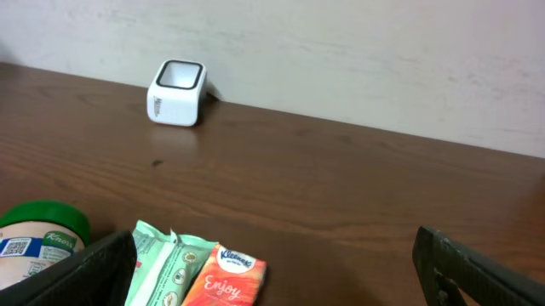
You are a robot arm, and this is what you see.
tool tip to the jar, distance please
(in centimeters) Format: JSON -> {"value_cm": 20.7}
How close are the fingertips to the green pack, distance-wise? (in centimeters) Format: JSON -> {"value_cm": 17.6}
